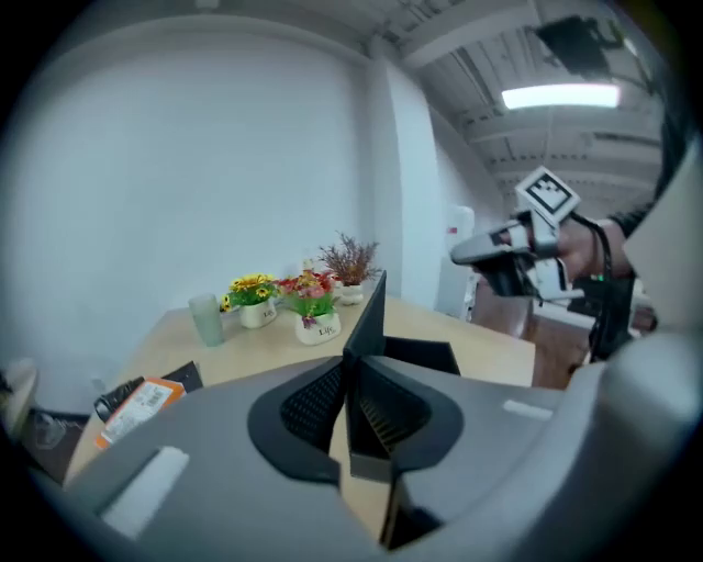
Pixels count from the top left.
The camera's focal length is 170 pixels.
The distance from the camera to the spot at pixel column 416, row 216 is 106.8 cm.
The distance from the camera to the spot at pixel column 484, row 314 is 194.3 cm.
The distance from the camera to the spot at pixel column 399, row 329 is 47.5 cm.
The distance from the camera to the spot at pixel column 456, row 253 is 21.4 cm.
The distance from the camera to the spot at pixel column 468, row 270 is 132.0 cm.
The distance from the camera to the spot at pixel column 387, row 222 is 110.2 cm.
